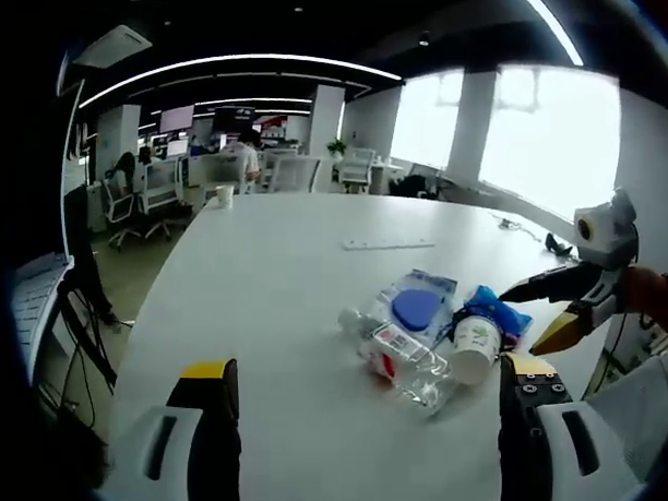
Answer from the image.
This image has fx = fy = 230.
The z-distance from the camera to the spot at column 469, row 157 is 255.9 centimetres.
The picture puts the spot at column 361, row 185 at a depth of 336.4 centimetres.
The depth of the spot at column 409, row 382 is 22.1 centimetres.
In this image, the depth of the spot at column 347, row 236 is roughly 64.8 centimetres.
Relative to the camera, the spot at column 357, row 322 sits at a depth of 31.3 centimetres.
